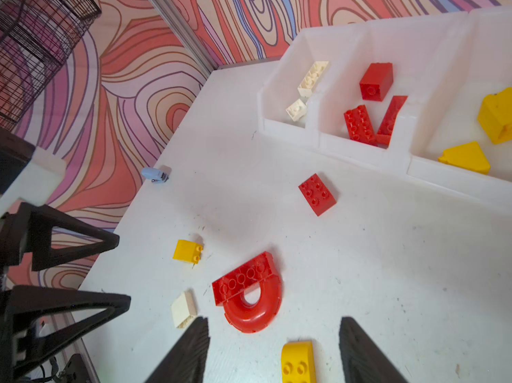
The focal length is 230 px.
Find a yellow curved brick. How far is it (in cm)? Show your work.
Location: (299, 374)
Endpoints: (282, 374), (315, 372)
Apparent span = sqrt((315 - 282)^2 + (374 - 372)^2) = 33 px
Real span ≈ 3.6 cm
Distance = focal length * real span / apparent span = 230 * 3.6 / 33 = 25.1 cm
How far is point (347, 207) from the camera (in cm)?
31.5
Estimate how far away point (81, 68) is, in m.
0.530
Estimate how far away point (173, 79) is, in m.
0.687
